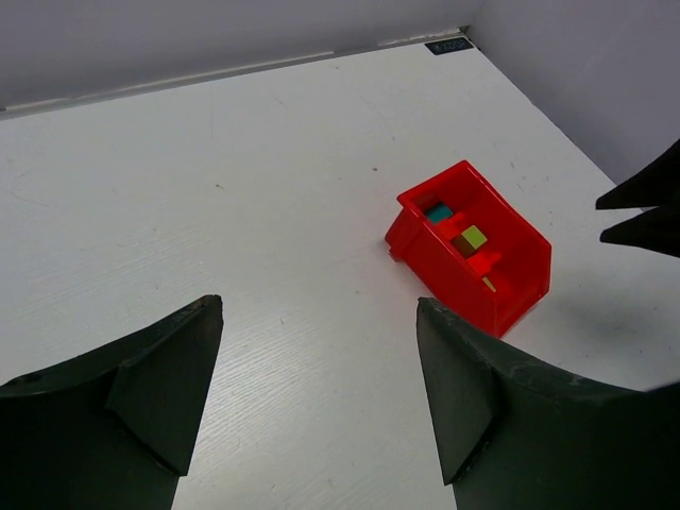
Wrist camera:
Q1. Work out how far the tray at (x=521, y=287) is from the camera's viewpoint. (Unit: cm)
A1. It's 49.2 cm away.

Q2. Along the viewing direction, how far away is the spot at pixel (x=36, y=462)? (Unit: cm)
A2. The spot at pixel (x=36, y=462) sits about 6.1 cm away.

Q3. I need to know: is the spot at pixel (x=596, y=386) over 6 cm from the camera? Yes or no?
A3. Yes.

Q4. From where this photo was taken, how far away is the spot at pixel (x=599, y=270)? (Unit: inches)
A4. I'd say 22.4 in.

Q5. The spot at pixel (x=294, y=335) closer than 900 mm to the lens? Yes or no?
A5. Yes.

